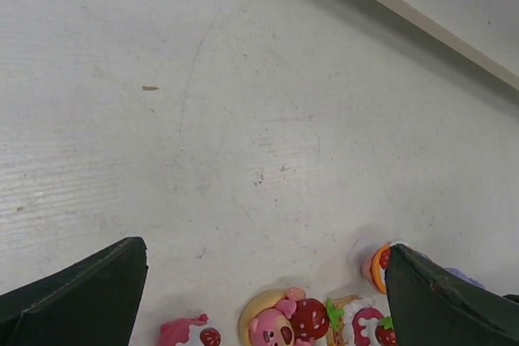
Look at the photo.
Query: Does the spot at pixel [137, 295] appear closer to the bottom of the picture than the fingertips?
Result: Yes.
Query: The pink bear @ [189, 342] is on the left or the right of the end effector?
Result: Left.
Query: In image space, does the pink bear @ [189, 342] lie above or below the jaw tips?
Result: Below.
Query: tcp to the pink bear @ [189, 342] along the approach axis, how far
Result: Around 2.5 centimetres.
